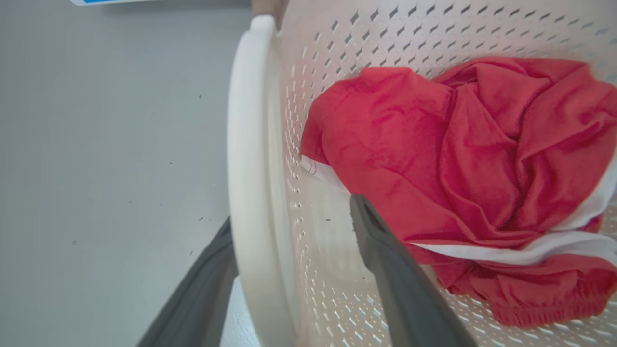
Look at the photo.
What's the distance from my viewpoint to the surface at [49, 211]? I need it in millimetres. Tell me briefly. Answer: 243 millimetres, roughly.
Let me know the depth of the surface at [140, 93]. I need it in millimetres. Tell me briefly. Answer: It's roughly 265 millimetres from the lens.
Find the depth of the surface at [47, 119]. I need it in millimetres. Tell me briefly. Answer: Roughly 264 millimetres.
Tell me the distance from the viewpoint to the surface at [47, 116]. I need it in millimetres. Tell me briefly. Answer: The depth is 264 millimetres.
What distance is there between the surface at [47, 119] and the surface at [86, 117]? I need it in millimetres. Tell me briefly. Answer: Approximately 51 millimetres.
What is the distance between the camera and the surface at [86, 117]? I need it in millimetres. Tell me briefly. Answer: Roughly 263 millimetres.
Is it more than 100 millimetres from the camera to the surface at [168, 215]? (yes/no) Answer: Yes.
